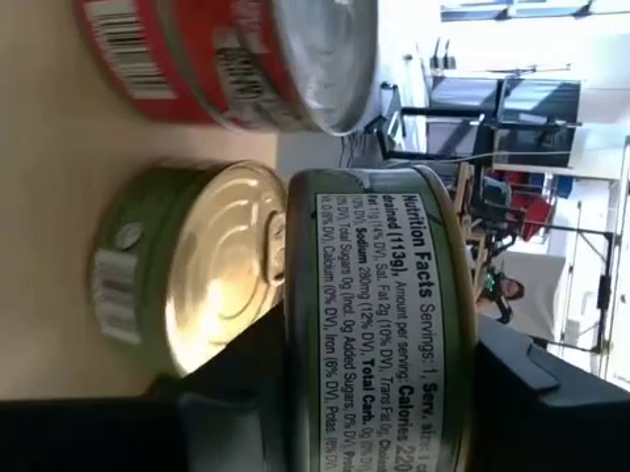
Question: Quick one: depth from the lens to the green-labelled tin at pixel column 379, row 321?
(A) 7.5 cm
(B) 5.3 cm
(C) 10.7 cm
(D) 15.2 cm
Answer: (A) 7.5 cm

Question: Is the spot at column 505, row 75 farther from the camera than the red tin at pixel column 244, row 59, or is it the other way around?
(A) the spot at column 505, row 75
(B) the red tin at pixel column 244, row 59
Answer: (A) the spot at column 505, row 75

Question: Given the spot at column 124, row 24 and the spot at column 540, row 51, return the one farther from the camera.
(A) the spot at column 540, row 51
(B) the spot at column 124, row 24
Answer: (A) the spot at column 540, row 51

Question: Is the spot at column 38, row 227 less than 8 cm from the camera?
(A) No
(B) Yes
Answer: (A) No

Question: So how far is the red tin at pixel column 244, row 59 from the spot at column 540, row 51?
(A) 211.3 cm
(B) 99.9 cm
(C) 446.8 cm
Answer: (C) 446.8 cm

